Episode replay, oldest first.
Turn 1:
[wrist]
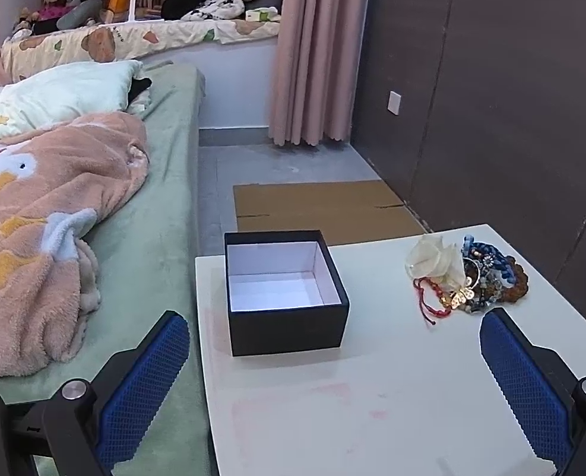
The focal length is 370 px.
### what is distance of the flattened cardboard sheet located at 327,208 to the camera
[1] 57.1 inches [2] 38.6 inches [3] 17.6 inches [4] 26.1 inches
[1]

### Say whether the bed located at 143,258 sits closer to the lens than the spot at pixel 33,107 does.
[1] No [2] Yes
[2]

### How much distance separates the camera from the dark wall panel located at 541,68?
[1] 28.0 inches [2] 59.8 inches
[1]

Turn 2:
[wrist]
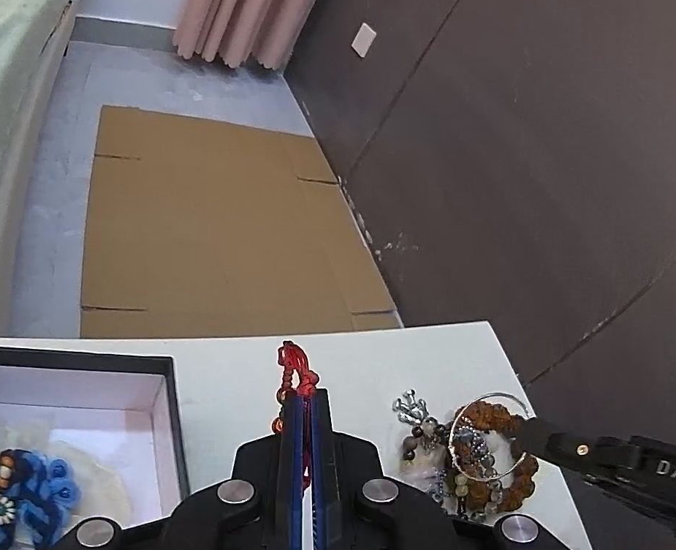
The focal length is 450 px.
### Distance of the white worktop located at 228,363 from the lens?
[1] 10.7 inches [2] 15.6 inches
[1]

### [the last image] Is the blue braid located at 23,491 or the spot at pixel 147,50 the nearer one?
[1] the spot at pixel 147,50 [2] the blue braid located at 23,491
[2]

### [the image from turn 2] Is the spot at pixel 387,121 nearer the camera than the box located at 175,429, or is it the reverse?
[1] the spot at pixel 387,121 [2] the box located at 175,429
[2]

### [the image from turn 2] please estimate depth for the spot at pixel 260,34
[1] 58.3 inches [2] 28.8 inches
[1]

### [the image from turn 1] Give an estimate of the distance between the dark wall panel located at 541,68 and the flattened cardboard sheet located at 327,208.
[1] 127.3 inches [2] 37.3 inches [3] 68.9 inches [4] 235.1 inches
[2]

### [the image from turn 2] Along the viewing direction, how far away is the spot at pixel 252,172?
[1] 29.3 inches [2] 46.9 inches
[2]

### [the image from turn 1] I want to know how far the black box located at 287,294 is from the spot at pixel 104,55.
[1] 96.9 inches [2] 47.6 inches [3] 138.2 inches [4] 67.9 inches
[4]

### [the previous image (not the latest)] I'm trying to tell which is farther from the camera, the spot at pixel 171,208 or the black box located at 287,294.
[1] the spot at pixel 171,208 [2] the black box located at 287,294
[1]

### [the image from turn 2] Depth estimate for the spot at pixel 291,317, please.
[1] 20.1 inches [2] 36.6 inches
[2]

